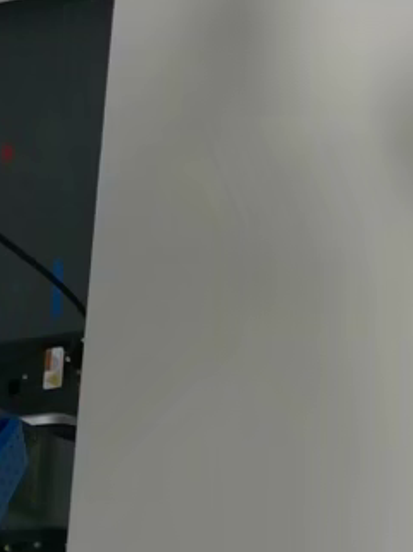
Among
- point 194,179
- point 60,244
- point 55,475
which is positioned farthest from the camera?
point 60,244

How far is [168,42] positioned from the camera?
2.026 feet

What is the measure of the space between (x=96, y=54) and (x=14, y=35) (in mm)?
267

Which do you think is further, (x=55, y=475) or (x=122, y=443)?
(x=55, y=475)

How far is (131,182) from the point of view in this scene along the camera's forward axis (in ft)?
1.730

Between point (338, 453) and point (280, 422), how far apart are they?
0.040 meters

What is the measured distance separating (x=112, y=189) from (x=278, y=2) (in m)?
0.269

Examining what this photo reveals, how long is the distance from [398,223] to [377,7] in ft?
0.839

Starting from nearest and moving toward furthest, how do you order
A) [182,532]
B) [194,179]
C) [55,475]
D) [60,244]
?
[182,532], [194,179], [55,475], [60,244]

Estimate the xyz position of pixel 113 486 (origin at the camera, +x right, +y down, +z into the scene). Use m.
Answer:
(-0.053, 0.122, 0.409)

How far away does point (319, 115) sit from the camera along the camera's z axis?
54.8 centimetres

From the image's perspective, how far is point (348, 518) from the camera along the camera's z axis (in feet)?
1.260

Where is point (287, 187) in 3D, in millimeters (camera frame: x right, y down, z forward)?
(62, -68, 510)

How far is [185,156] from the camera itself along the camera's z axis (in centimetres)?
53.8

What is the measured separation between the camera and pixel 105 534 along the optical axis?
1.302 feet

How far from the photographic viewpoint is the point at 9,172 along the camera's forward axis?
1.676 metres

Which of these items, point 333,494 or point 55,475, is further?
point 55,475

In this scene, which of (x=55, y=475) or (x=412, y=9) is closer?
(x=412, y=9)

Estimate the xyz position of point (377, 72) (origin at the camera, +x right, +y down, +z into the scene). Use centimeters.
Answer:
(14.8, -17.7, 56.4)

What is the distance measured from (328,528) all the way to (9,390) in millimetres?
810

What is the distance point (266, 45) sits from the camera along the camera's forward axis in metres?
0.604

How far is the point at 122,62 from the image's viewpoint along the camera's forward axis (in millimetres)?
609

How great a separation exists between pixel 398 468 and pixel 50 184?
1.369 metres
